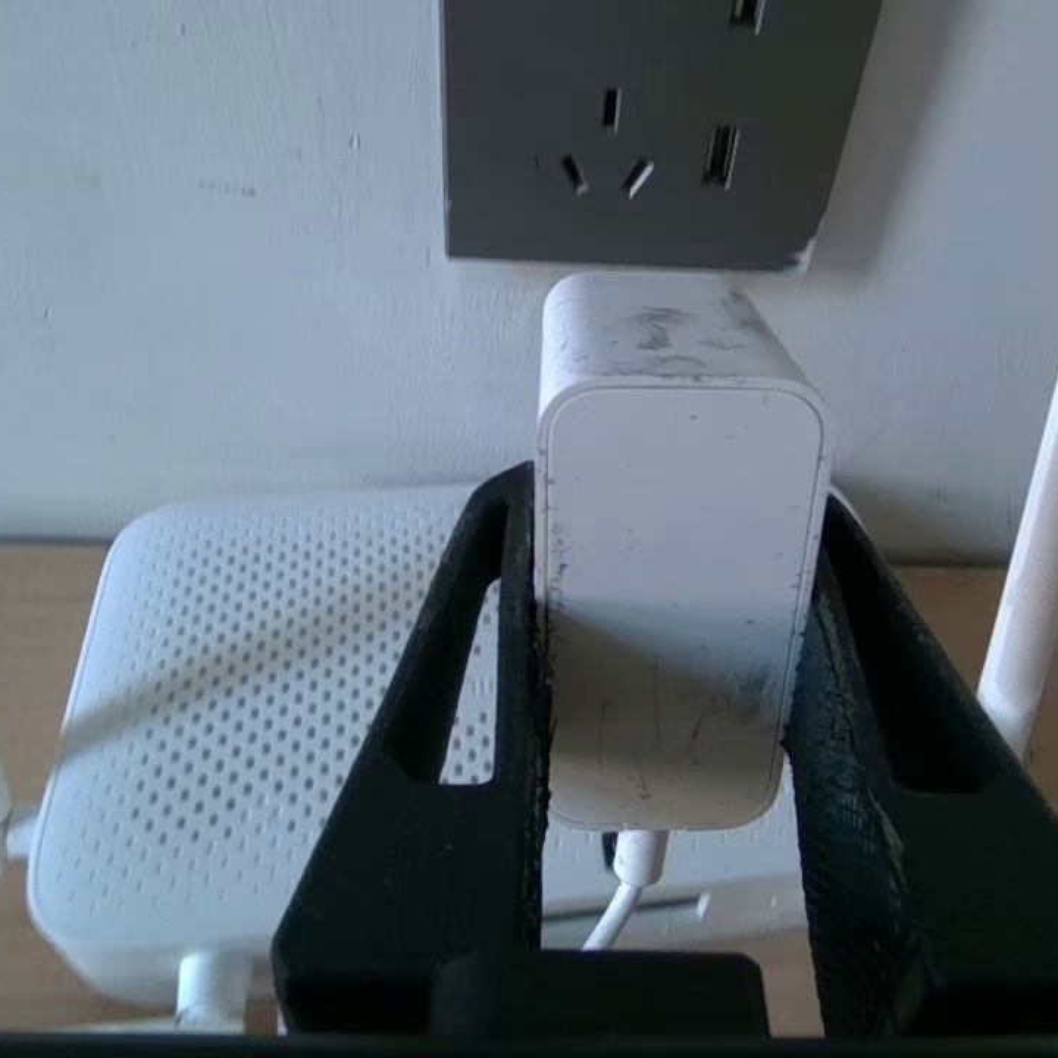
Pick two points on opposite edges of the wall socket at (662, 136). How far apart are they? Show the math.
Physical span ~ 9.1 cm
Edges: (441, 136), (847, 136)
Span in pixels = 847 - 441 = 406 px
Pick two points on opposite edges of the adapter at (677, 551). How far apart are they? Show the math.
Physical span ~ 2.9 cm
Edges: (535, 551), (816, 551)
Span in pixels = 816 - 535 = 281 px
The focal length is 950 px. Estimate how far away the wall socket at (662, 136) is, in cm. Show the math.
Distance from the camera = focal length * physical span / span in pixels = 950 * 9.1 / 406 = 21.3 cm
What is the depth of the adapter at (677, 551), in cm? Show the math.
Distance from the camera = focal length * physical span / span in pixels = 950 * 2.9 / 281 = 9.8 cm
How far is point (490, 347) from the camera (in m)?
0.25
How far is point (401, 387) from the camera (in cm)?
25.8
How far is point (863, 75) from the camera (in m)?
0.21
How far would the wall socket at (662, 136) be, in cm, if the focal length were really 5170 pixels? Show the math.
Distance from the camera = focal length * physical span / span in pixels = 5170 * 9.1 / 406 = 115.9 cm
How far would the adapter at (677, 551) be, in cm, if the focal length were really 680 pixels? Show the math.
Distance from the camera = focal length * physical span / span in pixels = 680 * 2.9 / 281 = 7.0 cm
